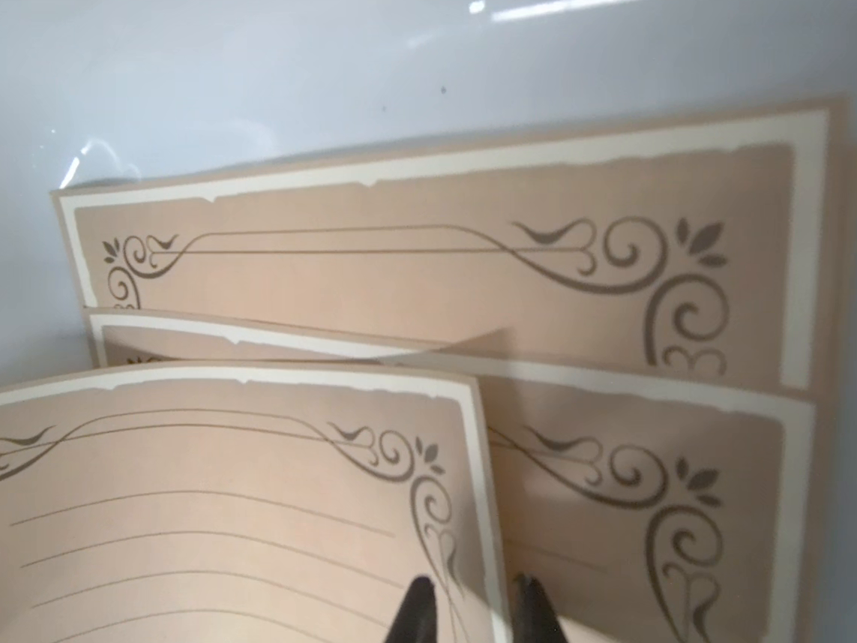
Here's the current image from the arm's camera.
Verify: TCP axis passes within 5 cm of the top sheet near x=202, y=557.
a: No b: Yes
a: No

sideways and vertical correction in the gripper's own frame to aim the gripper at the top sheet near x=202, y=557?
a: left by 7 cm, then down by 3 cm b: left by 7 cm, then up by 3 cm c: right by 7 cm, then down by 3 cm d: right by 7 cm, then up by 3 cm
a: left by 7 cm, then down by 3 cm

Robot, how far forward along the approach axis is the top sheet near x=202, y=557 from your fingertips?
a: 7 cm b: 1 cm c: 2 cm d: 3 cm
d: 3 cm

